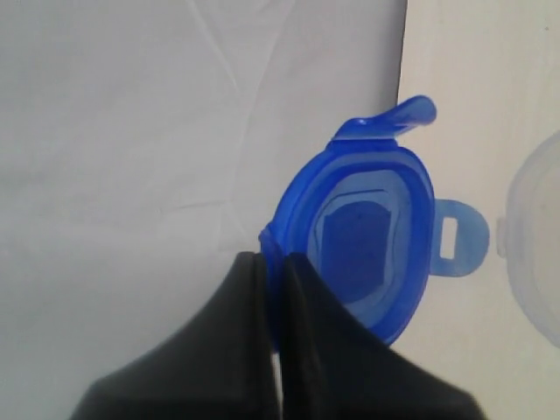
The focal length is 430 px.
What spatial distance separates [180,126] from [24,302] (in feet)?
0.613

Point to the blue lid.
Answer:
(367, 246)

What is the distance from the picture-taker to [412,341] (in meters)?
0.428

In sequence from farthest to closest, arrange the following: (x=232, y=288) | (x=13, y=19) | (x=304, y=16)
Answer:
(x=304, y=16) → (x=13, y=19) → (x=232, y=288)

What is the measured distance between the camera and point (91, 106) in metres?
0.357

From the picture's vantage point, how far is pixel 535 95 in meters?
0.331

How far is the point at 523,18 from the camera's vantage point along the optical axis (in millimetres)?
346

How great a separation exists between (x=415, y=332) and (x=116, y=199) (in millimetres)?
307

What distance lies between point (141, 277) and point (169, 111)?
0.148 m

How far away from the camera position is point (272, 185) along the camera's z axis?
1.402ft

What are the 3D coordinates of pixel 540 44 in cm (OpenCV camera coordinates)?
(20.0, -11.2, 33.2)

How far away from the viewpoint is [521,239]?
333 millimetres

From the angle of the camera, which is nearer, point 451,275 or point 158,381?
point 158,381

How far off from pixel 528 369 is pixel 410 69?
0.297m

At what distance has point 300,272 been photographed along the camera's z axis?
0.336 ft

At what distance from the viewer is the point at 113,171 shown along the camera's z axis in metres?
0.363

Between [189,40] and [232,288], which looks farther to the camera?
[189,40]

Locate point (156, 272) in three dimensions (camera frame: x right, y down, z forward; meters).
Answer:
(-0.106, 0.072, 0.377)
